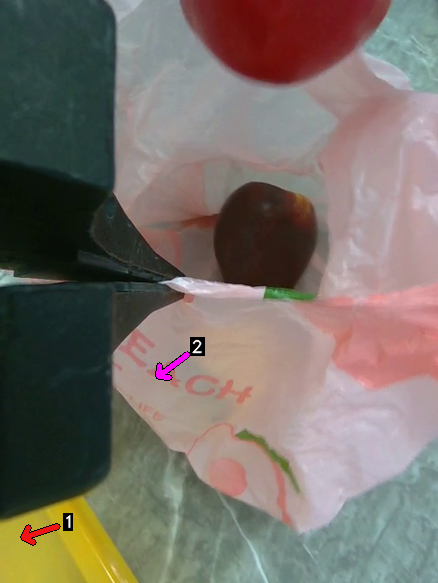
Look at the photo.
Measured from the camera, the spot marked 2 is 7.6 inches away.
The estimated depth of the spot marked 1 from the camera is 9.1 inches.
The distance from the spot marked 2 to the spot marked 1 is 6.0 inches.
